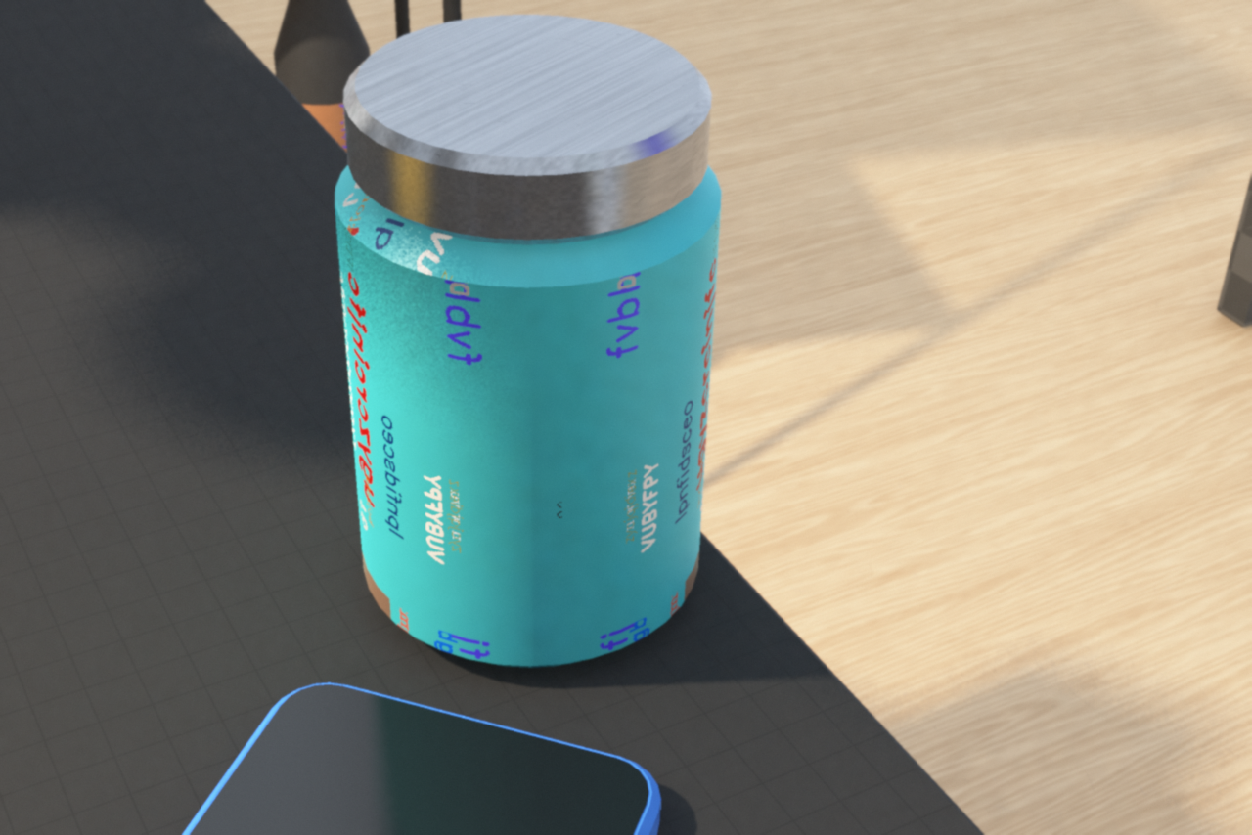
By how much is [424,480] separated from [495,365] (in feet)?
0.098

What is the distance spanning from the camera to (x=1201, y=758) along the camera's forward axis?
3.928 ft

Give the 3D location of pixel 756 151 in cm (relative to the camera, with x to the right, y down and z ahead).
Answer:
(14.6, -29.8, 194.9)

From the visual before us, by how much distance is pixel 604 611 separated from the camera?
0.314 meters

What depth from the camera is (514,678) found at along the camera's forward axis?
32.3cm

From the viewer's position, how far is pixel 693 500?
12.61 inches

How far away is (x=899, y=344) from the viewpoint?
1624mm

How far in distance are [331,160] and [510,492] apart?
0.226m

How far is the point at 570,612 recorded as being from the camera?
311 mm

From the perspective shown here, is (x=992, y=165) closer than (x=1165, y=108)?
Yes

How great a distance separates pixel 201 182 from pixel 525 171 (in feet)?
0.793

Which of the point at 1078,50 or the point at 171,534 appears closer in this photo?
the point at 171,534

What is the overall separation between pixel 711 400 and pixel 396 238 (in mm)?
1268

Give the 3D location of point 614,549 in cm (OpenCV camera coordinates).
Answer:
(-0.2, 2.3, 30.6)

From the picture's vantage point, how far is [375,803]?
28.6cm

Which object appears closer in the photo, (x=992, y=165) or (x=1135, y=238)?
(x=1135, y=238)

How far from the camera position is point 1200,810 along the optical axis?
1.158m
